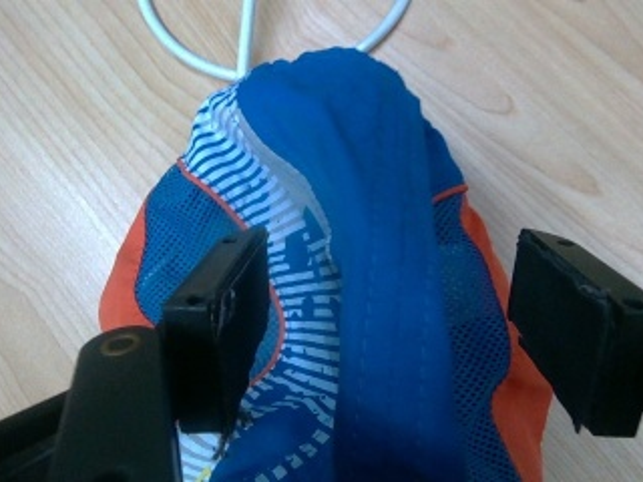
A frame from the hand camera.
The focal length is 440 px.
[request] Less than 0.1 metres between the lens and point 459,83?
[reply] no
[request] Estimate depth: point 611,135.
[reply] 0.182 metres
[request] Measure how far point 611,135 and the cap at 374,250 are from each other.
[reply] 0.162 metres
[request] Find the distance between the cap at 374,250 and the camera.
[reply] 0.080 metres
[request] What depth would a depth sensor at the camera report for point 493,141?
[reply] 0.186 metres
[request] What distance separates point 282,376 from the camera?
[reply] 0.134 metres
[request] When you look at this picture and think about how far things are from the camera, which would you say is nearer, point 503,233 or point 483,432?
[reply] point 483,432
